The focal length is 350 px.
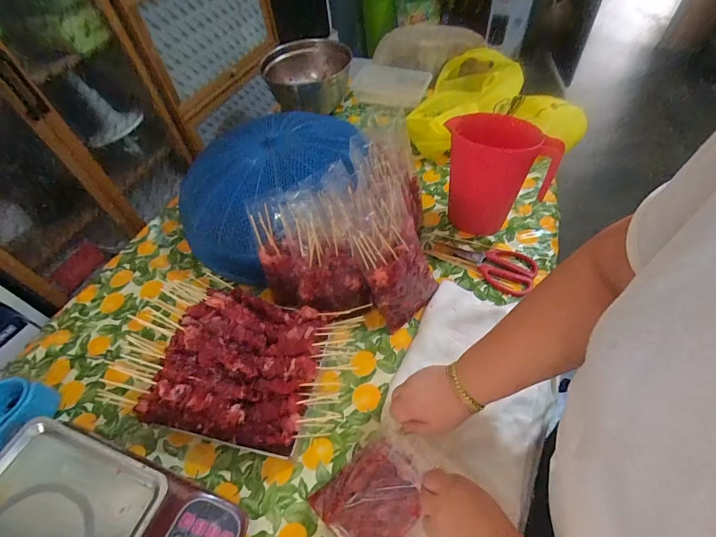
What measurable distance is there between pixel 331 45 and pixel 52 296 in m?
1.005

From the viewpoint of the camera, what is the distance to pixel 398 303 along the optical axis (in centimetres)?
63.1

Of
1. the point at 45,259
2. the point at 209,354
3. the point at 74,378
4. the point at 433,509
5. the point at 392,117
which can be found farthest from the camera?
the point at 392,117

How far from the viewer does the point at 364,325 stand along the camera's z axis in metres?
0.667

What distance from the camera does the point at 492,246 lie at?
0.754m

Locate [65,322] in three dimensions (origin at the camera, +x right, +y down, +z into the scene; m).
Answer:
(-0.582, 0.107, 0.704)

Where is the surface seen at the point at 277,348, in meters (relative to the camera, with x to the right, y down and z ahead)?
(-0.130, 0.129, 0.572)

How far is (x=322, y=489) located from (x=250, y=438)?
126 millimetres

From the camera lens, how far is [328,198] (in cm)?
63.8

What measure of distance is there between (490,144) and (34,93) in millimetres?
928

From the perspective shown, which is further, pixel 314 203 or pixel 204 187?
pixel 204 187

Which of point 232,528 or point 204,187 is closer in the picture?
point 232,528

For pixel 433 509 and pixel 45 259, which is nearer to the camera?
pixel 433 509

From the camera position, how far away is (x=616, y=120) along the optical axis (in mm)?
2181

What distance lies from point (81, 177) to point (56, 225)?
13.3 cm

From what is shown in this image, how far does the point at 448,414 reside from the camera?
0.455 meters

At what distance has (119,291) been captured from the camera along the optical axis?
759 mm

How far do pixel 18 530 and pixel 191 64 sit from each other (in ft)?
3.661

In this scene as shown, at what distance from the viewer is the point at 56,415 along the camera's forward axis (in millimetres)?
599

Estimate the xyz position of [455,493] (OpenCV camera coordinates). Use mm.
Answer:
(110, 254, 400)

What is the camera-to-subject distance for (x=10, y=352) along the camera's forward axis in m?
0.746

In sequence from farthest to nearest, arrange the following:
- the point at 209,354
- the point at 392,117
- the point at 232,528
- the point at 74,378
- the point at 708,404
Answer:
1. the point at 392,117
2. the point at 74,378
3. the point at 209,354
4. the point at 232,528
5. the point at 708,404

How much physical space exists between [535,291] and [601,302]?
2.82 inches
